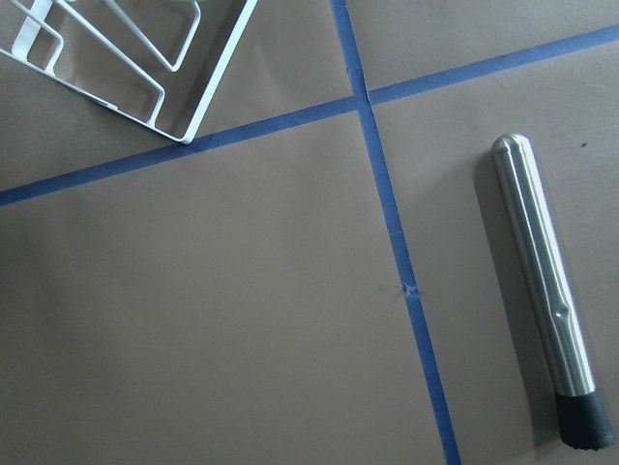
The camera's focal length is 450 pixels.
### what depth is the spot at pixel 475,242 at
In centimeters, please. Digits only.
30.6

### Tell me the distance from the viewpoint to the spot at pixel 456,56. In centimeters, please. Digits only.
30.1

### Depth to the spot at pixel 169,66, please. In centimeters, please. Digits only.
29.6

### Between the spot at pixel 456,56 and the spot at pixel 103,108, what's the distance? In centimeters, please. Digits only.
24.2

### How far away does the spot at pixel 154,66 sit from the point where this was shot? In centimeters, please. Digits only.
30.5

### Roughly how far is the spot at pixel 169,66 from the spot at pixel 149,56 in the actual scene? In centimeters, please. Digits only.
2.2

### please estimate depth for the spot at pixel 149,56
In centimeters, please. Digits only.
30.5

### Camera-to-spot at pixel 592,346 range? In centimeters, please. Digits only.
30.6

